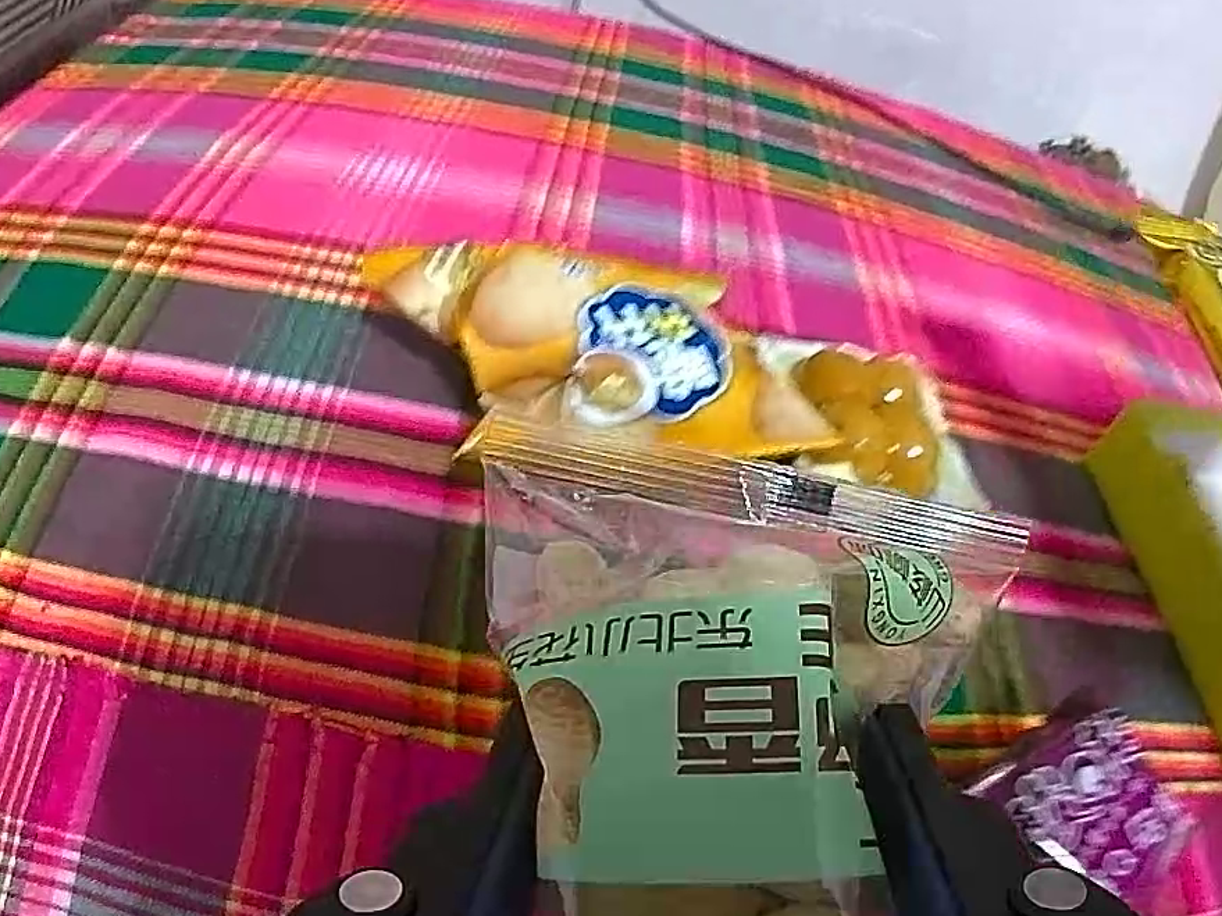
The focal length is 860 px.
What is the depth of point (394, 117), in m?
0.33
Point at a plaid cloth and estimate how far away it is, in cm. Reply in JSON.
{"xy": [85, 533], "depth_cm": 16.9}
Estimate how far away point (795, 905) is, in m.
0.09
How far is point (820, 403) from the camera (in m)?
0.26
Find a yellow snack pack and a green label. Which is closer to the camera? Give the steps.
Yellow snack pack: pixel (565, 338), depth ≈ 19.1 cm
Green label: pixel (711, 745), depth ≈ 9.3 cm
Depths: 9.3 < 19.1
Closer: green label
